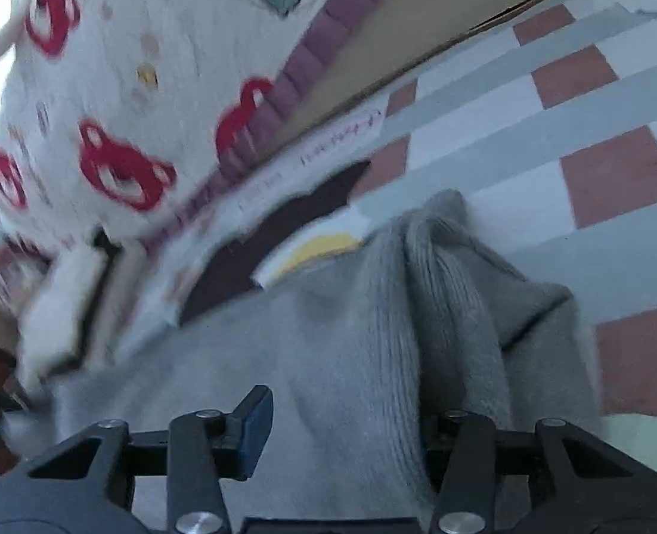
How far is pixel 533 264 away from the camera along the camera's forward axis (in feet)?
0.745

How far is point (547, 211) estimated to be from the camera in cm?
24.1

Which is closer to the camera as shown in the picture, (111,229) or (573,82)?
(573,82)

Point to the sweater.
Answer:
(431,300)

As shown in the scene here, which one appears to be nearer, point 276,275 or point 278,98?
point 276,275

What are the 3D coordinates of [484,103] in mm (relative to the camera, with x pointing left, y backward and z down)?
(-138, -361, -148)

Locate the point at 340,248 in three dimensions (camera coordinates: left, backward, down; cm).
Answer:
(-1.0, -37.9, -1.6)

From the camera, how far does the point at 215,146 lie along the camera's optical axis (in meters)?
0.728

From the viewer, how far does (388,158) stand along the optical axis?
16.63 inches

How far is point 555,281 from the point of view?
0.209 metres

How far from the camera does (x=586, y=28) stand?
316 millimetres

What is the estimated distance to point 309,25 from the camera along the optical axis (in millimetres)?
523

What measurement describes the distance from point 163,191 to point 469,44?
64.0 centimetres

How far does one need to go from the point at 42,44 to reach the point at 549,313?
0.912 m

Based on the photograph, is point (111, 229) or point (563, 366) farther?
point (111, 229)

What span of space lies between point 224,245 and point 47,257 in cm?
86.2

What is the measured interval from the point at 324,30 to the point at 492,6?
0.216 meters

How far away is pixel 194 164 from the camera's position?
772 millimetres
